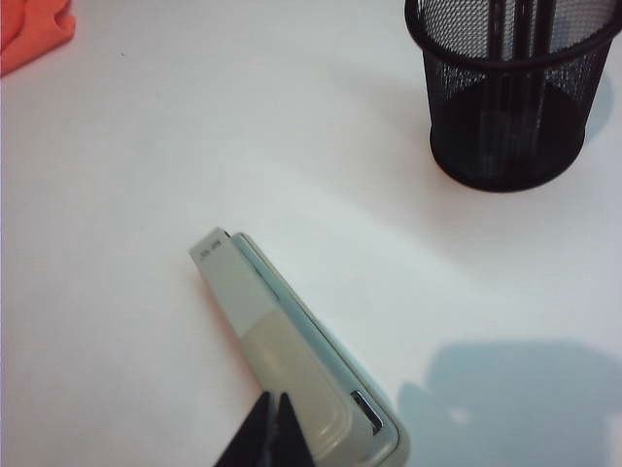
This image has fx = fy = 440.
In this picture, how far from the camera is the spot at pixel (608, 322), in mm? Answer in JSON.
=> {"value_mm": 204}
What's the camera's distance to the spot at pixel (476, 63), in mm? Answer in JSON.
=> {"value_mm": 178}
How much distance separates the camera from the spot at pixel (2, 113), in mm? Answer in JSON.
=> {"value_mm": 454}
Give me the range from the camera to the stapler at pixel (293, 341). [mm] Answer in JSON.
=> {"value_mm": 191}
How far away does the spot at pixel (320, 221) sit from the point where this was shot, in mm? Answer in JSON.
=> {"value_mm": 276}
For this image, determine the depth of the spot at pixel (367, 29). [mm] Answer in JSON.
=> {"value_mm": 340}
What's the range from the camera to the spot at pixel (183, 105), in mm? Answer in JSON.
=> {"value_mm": 368}
